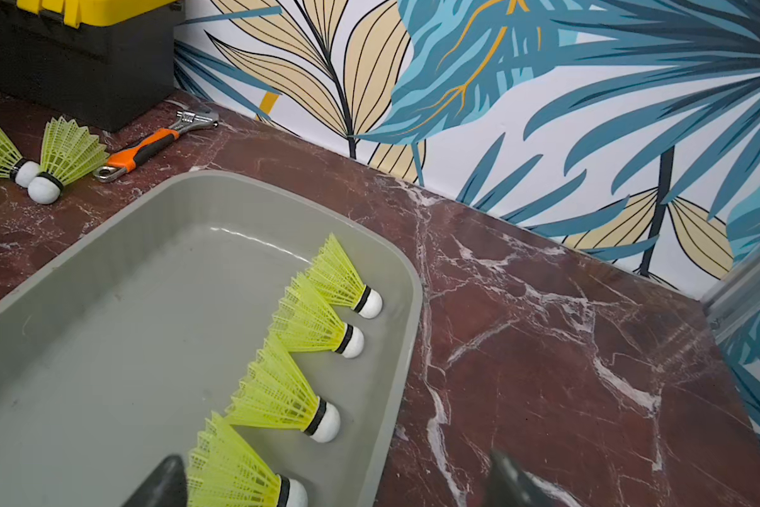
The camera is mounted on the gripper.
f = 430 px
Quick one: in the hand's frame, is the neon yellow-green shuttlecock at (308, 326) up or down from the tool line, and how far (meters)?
Move 0.122m down.
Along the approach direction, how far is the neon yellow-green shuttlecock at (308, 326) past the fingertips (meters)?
0.206m or so.
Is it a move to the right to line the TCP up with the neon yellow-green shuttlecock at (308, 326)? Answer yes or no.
No
